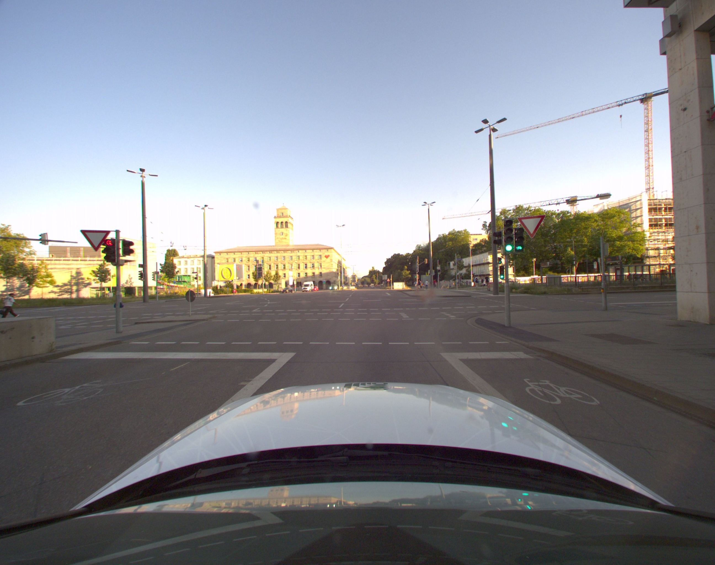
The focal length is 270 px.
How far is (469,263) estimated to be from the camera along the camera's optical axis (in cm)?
7002

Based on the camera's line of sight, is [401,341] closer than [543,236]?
Yes

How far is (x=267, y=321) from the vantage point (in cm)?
1161

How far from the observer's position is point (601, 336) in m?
7.26

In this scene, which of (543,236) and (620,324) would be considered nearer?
(620,324)

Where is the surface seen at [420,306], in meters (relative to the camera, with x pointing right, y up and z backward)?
(3.63, -1.60, -16.83)

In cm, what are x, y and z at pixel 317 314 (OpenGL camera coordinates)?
(-232, -172, -1381)

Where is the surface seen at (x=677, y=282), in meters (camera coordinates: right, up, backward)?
(10.72, -0.06, -9.10)

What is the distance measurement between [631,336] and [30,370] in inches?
537

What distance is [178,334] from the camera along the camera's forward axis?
8833mm

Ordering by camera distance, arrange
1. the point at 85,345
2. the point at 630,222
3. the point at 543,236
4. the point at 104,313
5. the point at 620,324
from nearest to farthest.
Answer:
the point at 85,345
the point at 620,324
the point at 104,313
the point at 630,222
the point at 543,236

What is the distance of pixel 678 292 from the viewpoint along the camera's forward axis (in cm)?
907

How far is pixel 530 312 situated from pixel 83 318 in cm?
2662

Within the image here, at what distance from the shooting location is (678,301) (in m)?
9.08

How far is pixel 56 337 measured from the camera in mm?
6003

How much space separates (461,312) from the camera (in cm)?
1362

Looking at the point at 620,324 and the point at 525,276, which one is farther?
the point at 525,276

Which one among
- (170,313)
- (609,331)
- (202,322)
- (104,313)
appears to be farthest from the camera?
(104,313)

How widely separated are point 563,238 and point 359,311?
74.2m

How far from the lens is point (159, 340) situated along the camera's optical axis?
7793 millimetres

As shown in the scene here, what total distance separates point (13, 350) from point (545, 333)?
12.5m

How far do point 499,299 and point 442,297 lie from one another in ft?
16.5

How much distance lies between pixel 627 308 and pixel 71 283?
90441 millimetres
